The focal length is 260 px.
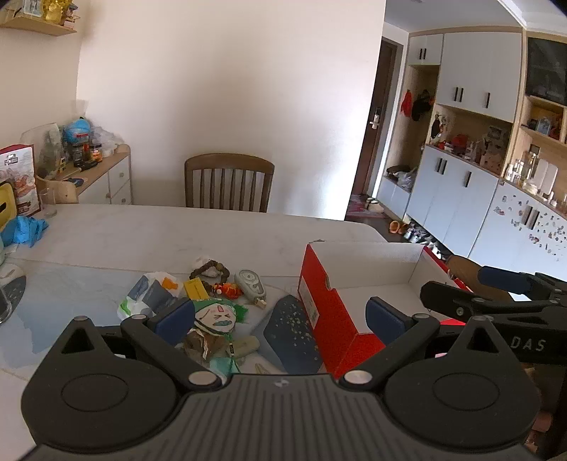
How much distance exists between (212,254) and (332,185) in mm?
1118

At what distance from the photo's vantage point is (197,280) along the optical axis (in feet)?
1.460

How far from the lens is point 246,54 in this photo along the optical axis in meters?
1.079

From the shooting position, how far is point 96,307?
1.210 ft

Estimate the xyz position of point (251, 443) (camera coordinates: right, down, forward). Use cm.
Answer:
(-0.6, 3.7, 3.6)

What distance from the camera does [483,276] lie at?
191 mm

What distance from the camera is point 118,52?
2.991 feet

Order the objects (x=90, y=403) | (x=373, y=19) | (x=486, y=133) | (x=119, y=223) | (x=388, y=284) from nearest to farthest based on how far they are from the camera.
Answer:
(x=90, y=403)
(x=388, y=284)
(x=119, y=223)
(x=373, y=19)
(x=486, y=133)

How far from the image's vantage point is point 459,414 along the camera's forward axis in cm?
3.6

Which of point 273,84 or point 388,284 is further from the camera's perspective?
point 273,84

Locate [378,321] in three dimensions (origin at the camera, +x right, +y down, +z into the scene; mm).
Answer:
(50, 44, 125)

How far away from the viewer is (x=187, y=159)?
119.0cm

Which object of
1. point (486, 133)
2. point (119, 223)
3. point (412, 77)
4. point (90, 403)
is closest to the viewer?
point (90, 403)

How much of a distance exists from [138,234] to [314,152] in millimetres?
1088

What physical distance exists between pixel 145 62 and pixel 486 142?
275.7 centimetres

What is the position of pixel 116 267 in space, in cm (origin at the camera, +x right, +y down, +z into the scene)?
(-34.7, 6.7, 47.2)

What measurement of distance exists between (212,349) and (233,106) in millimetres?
1201

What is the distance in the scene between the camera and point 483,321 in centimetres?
7.4

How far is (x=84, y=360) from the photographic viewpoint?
5.4 cm

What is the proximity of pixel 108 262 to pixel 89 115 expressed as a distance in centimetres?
111.7

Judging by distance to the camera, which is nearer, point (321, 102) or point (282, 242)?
point (282, 242)

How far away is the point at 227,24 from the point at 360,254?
4.079ft

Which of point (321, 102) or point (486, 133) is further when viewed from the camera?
point (486, 133)
